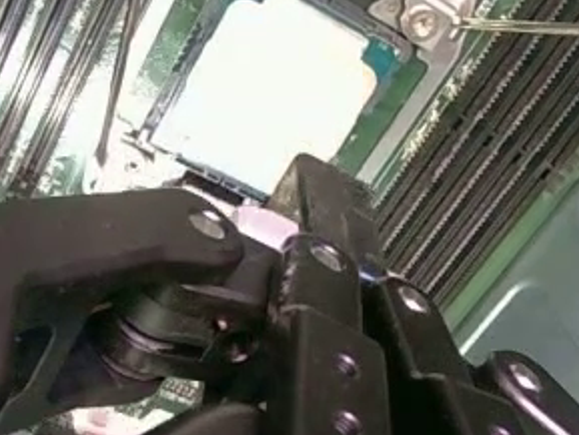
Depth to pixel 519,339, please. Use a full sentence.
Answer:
The camera is separated from pixel 519,339 by 23.0 cm.
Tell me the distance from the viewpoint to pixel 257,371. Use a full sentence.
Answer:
Along the camera's viewing axis, pixel 257,371 is 9.7 cm out.
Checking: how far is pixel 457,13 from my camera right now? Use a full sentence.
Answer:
From where the picture was taken, pixel 457,13 is about 20.5 cm away.
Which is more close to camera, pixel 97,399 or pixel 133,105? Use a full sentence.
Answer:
From the camera's viewpoint, the closer of pixel 97,399 and pixel 133,105 is pixel 97,399.
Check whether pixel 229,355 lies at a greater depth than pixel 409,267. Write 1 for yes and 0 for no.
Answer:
0
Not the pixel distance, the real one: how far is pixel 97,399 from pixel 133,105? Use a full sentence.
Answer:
The distance of pixel 97,399 from pixel 133,105 is about 12.0 cm.
